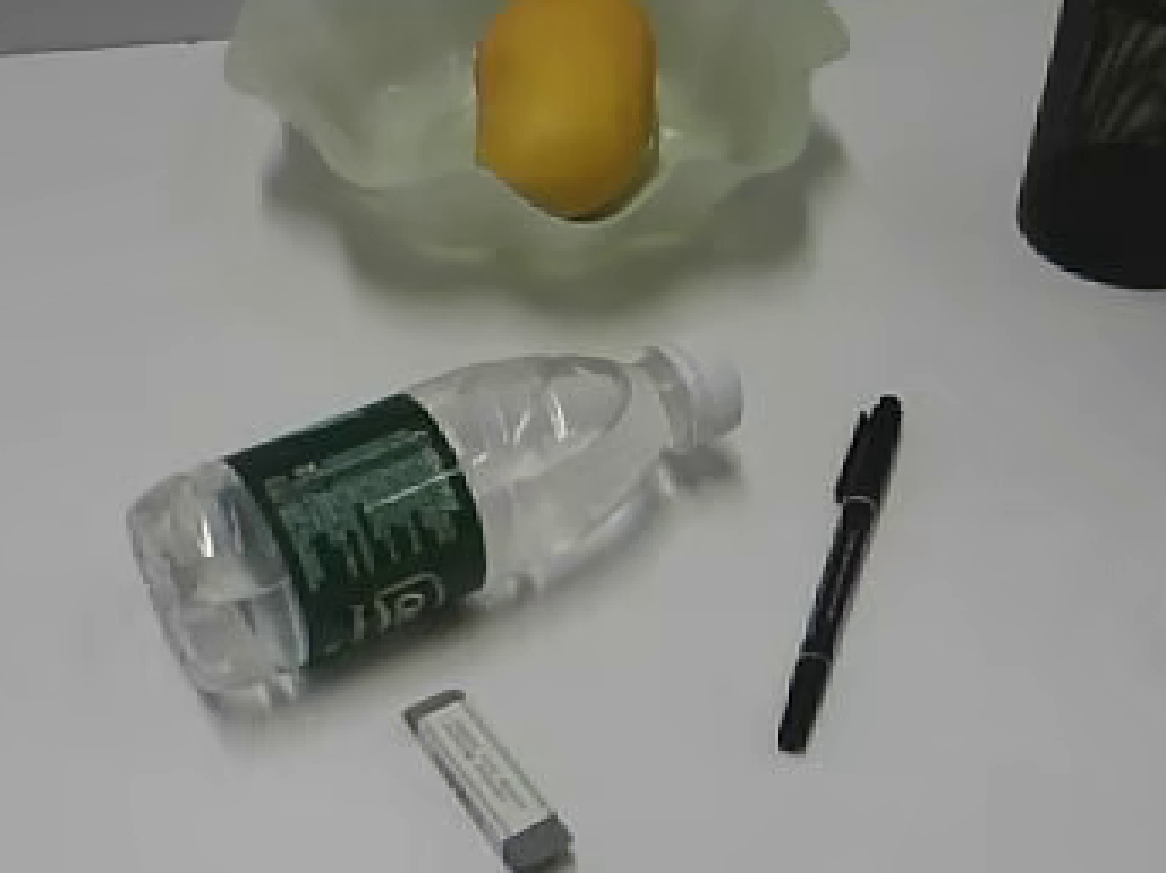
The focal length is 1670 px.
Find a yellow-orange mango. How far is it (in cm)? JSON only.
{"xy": [562, 96], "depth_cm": 55.3}
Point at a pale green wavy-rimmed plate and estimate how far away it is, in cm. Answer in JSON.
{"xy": [368, 59], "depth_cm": 62.3}
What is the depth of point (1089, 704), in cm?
45.2
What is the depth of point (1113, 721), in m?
0.45
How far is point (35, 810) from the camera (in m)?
0.42
